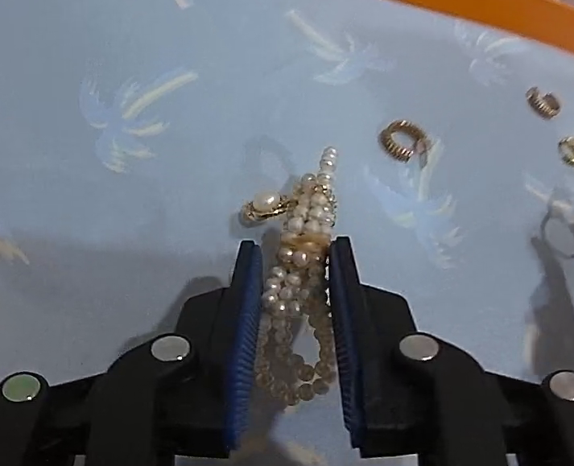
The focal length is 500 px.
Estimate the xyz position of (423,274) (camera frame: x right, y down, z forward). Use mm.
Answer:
(45, 15, 161)

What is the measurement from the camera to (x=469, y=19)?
239 millimetres

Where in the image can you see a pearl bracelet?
(302, 247)

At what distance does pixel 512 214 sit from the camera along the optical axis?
181mm

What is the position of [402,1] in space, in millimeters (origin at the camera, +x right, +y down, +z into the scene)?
(61, -119, 233)

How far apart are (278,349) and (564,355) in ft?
0.350

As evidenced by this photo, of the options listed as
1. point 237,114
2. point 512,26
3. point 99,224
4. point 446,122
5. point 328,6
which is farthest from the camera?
point 512,26

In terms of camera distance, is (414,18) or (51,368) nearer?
(51,368)

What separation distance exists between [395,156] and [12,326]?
0.143m

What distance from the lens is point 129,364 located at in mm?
75

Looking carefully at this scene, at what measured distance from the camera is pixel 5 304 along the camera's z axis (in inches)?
4.93

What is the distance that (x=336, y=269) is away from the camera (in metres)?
0.110

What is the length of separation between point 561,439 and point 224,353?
5.4 centimetres

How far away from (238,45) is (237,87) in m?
0.024

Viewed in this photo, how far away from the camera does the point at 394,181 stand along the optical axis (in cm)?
17.6

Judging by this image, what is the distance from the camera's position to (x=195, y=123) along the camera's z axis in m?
0.170

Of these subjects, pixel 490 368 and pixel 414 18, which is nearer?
pixel 490 368

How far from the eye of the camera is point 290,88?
0.616ft
